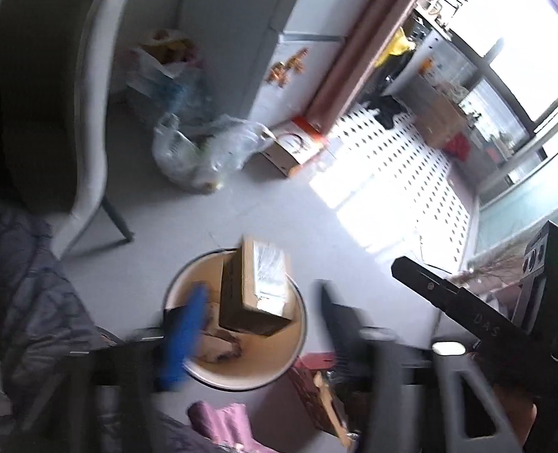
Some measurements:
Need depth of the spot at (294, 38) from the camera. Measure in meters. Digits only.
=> 0.625
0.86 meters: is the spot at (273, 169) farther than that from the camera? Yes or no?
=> yes
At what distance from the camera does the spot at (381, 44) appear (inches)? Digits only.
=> 29.9
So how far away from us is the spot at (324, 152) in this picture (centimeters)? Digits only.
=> 128.5
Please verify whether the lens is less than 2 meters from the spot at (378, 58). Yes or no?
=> yes
